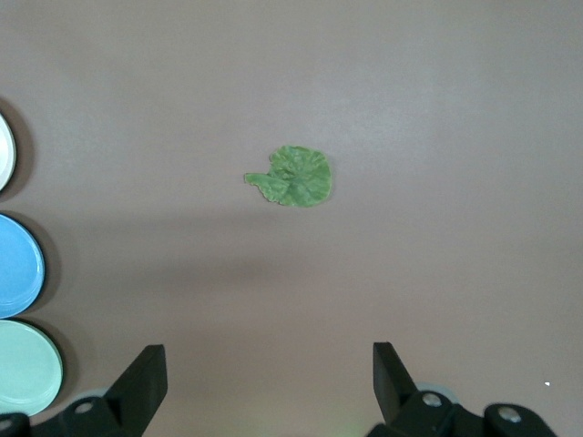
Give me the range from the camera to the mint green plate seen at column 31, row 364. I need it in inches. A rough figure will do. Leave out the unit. 26
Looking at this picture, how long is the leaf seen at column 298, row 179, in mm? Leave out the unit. 146
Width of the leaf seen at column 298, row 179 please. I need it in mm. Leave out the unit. 100
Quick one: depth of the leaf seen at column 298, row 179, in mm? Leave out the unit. 602
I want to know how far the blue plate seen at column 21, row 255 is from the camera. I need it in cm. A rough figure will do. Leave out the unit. 63
